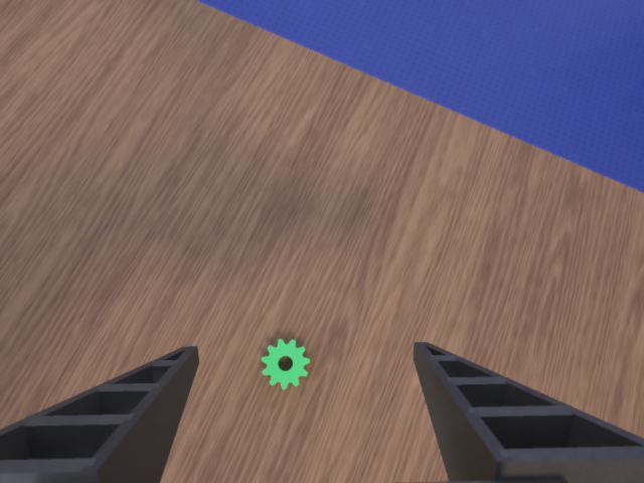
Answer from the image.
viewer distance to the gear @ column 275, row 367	224 mm
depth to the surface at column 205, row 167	264 mm
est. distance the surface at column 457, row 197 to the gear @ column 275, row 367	164 mm
